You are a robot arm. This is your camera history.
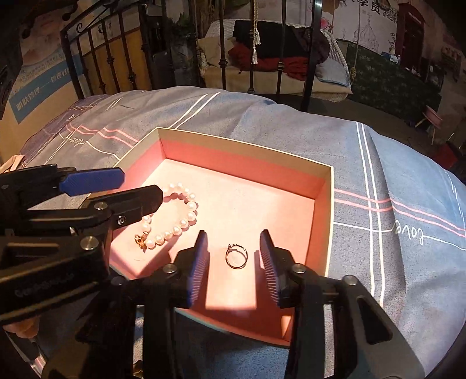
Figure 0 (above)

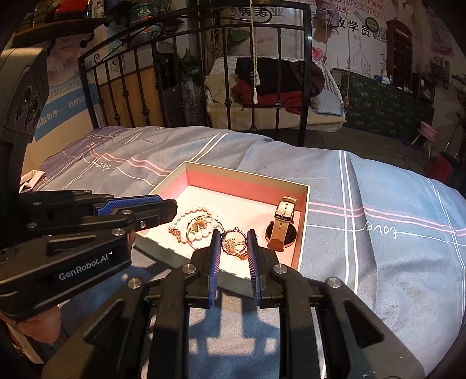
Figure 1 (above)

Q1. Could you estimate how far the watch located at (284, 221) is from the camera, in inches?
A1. 7 inches

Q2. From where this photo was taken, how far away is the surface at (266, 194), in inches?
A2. 10 inches

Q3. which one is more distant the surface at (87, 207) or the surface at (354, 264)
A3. the surface at (354, 264)

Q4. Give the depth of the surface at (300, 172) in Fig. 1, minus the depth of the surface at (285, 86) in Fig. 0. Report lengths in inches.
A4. -26 inches

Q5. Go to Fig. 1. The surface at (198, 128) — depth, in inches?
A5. 19 inches

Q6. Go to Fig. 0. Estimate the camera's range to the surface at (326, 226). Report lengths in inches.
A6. 5 inches

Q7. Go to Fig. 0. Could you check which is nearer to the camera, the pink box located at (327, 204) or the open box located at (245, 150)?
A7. the pink box

